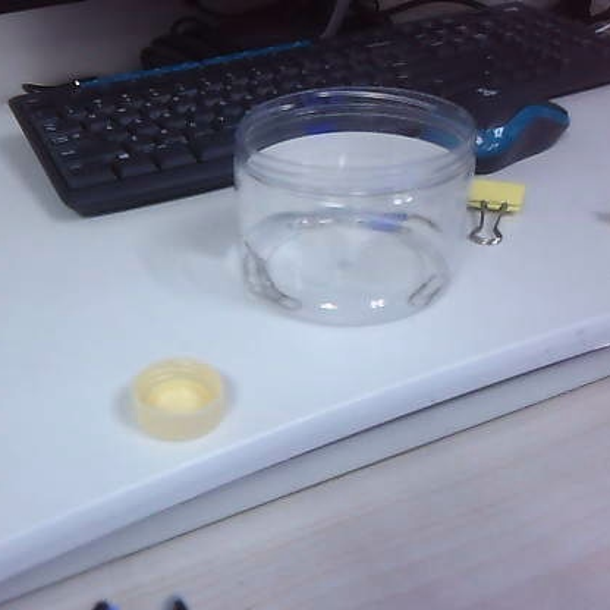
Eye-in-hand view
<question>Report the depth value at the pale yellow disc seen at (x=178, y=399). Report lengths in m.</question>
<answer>0.241 m</answer>
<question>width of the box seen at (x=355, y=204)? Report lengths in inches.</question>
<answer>3.8 in</answer>
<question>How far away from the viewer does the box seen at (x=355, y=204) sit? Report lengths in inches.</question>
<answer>10.1 in</answer>
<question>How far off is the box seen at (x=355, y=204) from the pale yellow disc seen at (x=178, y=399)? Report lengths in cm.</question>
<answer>10.2 cm</answer>
